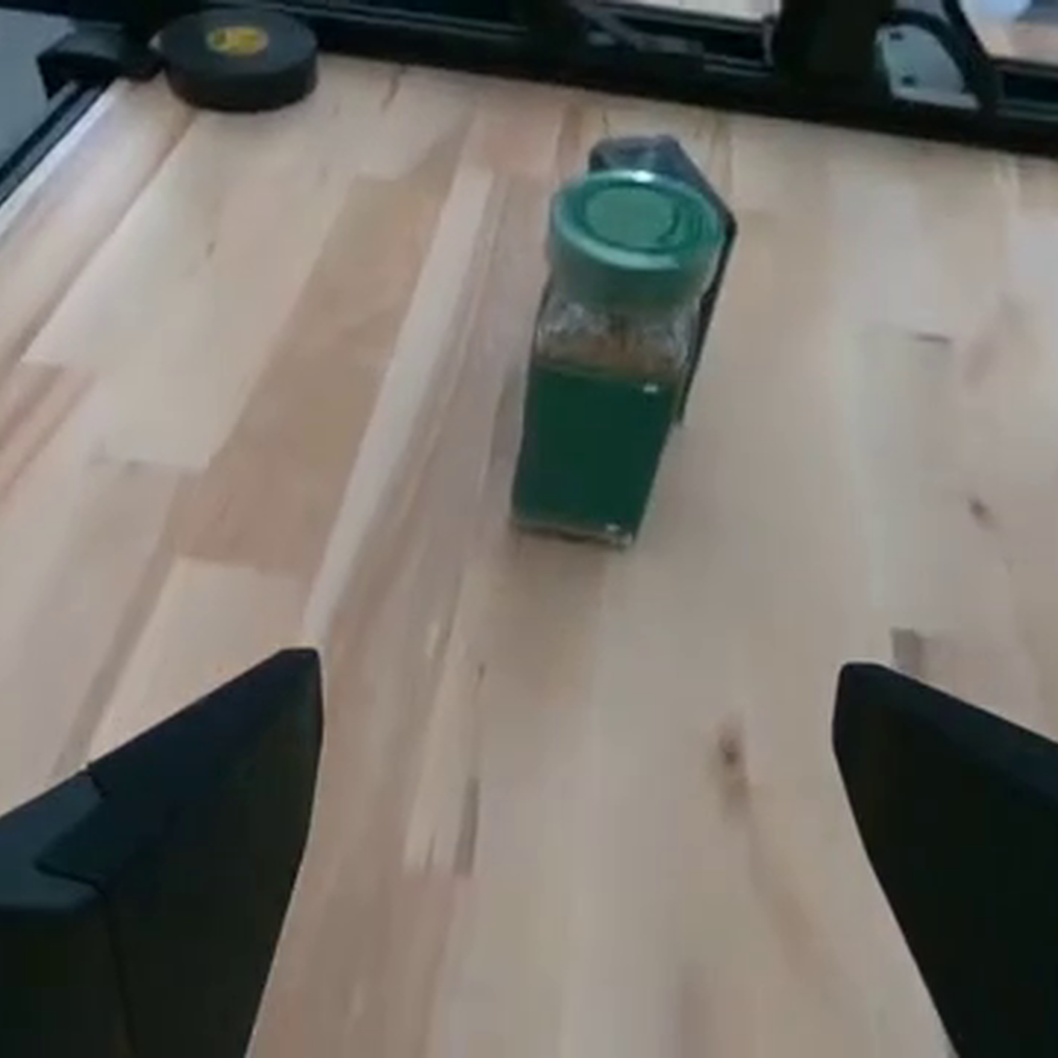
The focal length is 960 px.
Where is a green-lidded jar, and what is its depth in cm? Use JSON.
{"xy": [606, 360], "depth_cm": 25.0}
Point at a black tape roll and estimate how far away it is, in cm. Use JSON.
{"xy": [236, 45], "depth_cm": 47.9}
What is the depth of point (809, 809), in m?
0.257
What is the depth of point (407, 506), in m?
0.315
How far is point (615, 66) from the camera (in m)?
0.503
